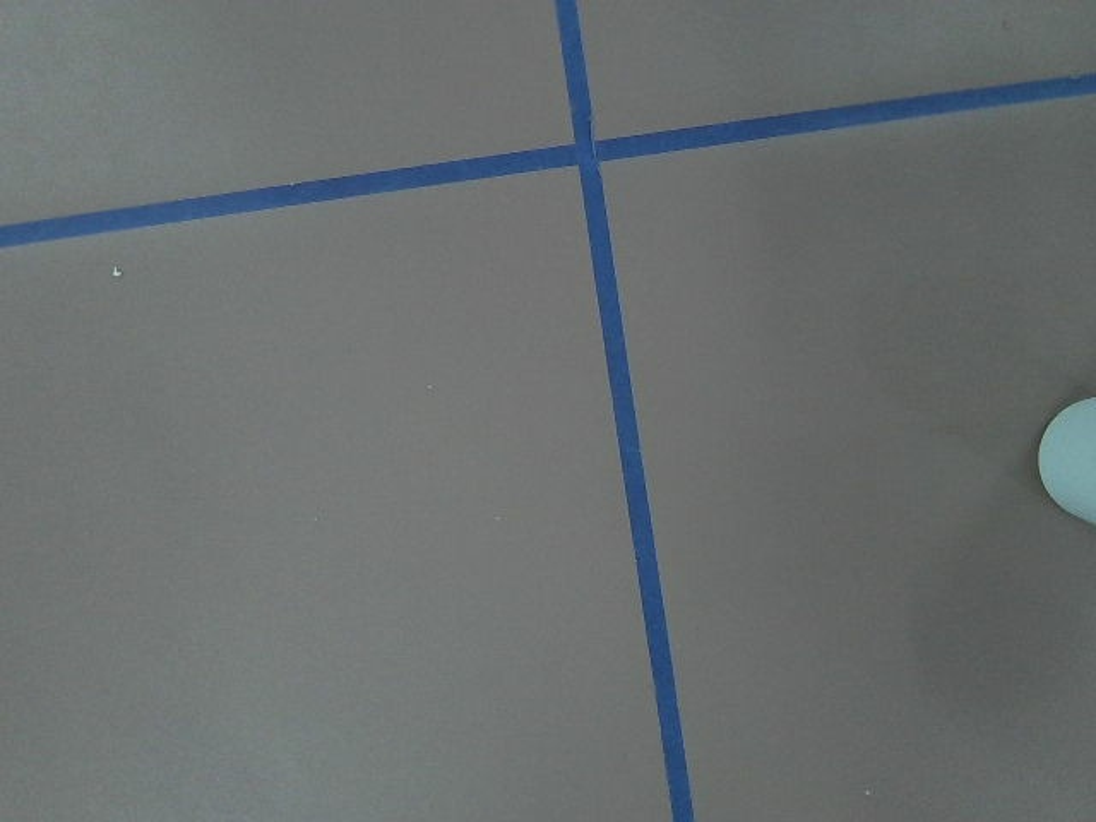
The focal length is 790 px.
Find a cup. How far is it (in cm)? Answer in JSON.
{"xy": [1072, 459], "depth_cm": 34.6}
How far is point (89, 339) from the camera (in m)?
0.372
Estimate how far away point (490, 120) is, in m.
0.373
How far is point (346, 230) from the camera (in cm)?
37.2
